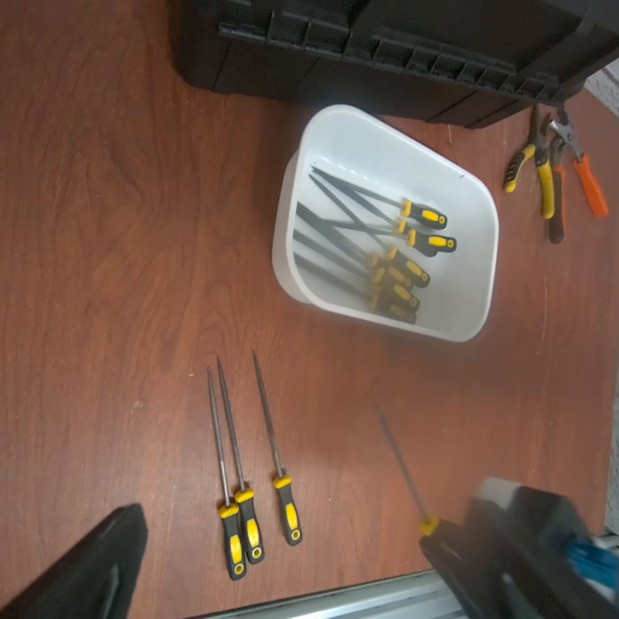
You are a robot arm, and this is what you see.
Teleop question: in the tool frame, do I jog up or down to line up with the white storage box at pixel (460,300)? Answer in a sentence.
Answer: To aim directly at the white storage box at pixel (460,300), the end effector must shift, in its own frame, down.
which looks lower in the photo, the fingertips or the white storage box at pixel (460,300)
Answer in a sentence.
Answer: In the photo, the fingertips appear lower than the white storage box at pixel (460,300).
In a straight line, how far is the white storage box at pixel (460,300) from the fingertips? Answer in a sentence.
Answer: From the fingertips, the distance to the white storage box at pixel (460,300) comes to 0.353 m.
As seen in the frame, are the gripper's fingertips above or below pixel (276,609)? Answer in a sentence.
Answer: The gripper's fingertips appear above pixel (276,609) in the frame.
